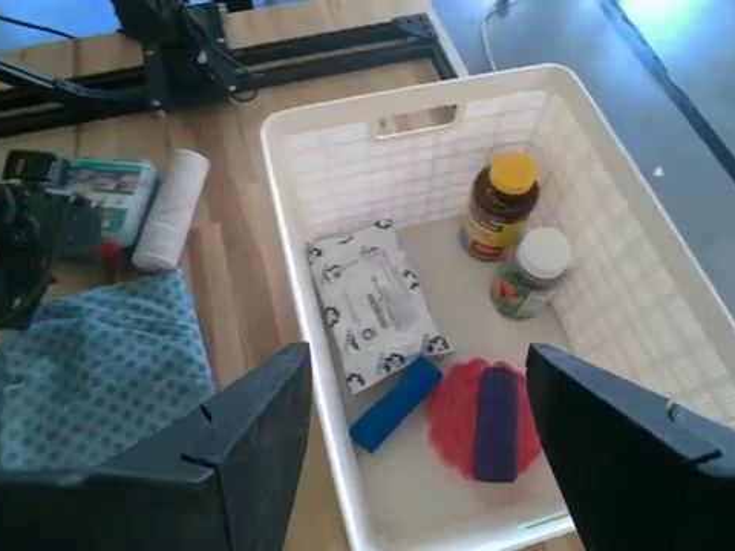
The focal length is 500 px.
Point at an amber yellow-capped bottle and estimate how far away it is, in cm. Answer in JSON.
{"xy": [501, 190], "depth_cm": 53.3}
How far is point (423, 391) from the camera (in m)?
0.52
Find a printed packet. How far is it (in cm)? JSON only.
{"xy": [371, 299], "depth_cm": 53.9}
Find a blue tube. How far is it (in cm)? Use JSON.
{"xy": [394, 404], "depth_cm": 51.4}
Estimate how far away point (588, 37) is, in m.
2.21
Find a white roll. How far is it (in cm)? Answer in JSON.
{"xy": [173, 207], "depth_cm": 59.9}
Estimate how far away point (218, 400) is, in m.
0.08
